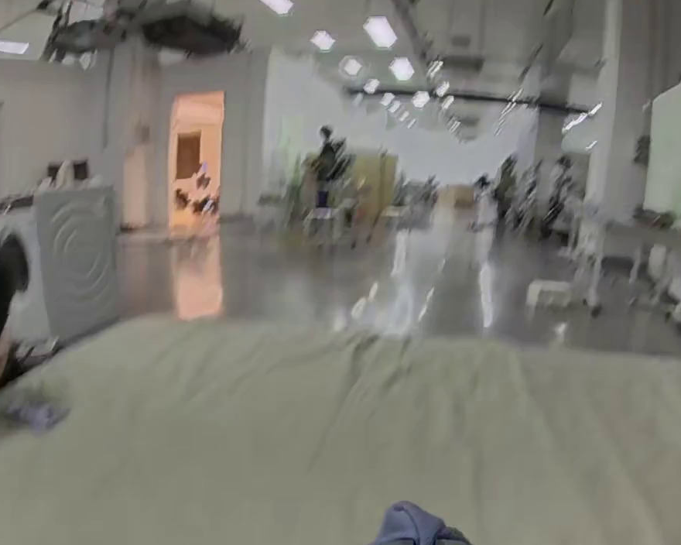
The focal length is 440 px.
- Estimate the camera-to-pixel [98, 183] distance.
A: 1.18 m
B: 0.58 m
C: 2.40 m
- C: 2.40 m
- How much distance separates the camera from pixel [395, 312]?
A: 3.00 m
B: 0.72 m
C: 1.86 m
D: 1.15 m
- A: 3.00 m
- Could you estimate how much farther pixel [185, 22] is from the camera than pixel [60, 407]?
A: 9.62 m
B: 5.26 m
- B: 5.26 m
